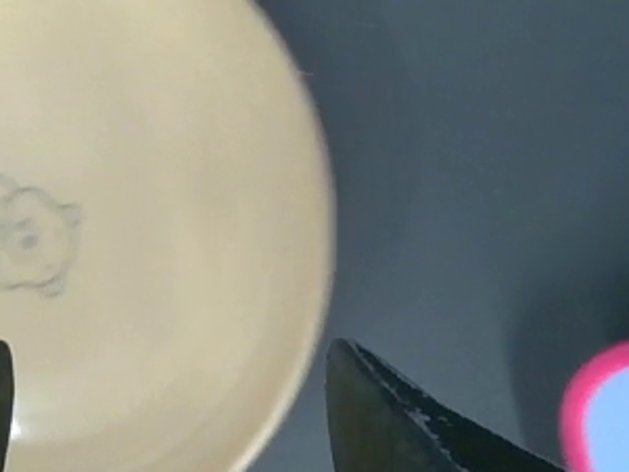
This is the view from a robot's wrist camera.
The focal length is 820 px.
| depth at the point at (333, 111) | 25 cm |
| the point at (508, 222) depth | 25 cm |
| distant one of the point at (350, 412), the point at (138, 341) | the point at (138, 341) |
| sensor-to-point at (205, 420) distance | 24 cm |
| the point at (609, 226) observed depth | 25 cm |
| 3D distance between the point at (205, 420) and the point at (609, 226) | 13 cm |
